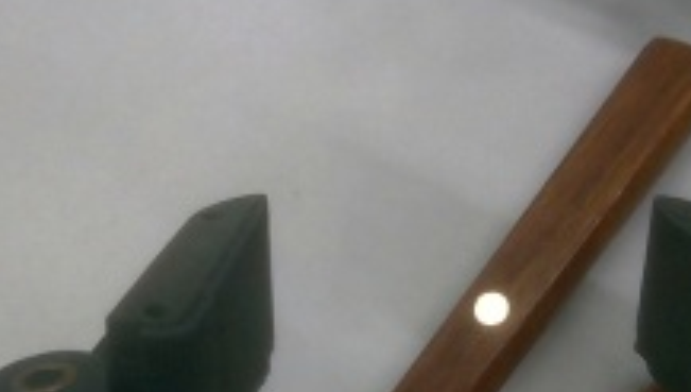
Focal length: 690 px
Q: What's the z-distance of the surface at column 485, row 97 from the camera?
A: 14.0 centimetres, roughly.
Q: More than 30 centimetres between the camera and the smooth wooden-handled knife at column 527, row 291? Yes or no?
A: no
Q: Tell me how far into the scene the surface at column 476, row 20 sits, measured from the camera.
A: It's 14.5 centimetres away.
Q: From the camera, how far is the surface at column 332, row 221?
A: Around 14.0 centimetres.
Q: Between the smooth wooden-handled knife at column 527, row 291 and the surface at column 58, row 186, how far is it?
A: 10.3 centimetres or so.
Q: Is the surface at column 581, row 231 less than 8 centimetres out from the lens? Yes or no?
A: no
